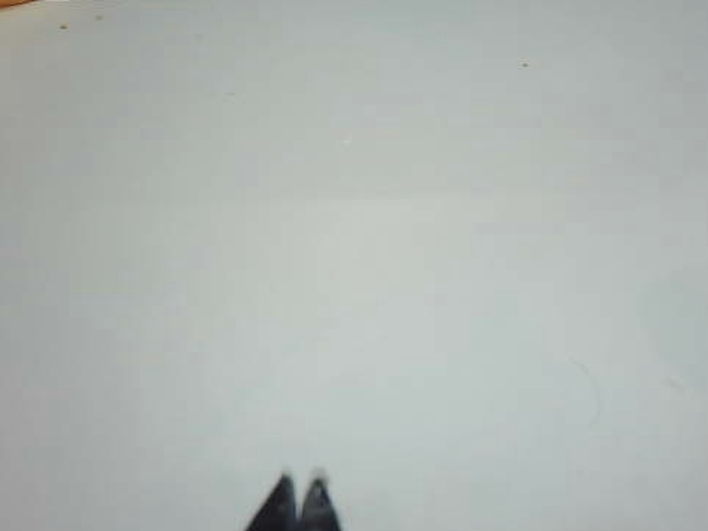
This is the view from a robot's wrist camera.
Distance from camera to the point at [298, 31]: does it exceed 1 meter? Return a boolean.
False
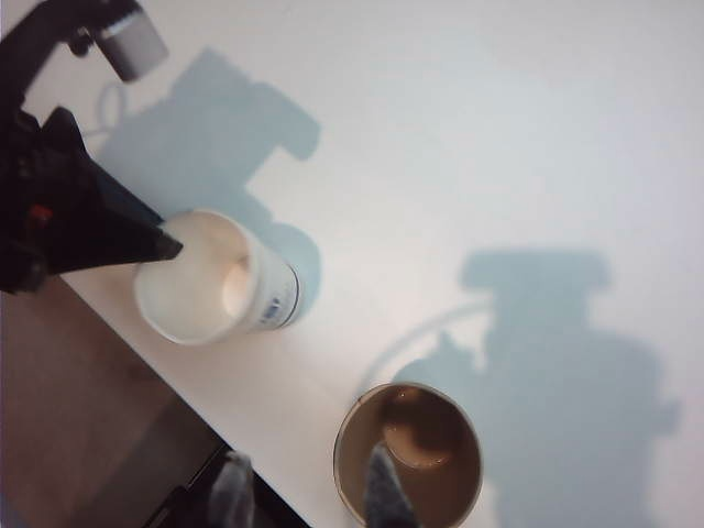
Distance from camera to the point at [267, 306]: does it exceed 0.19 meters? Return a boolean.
True
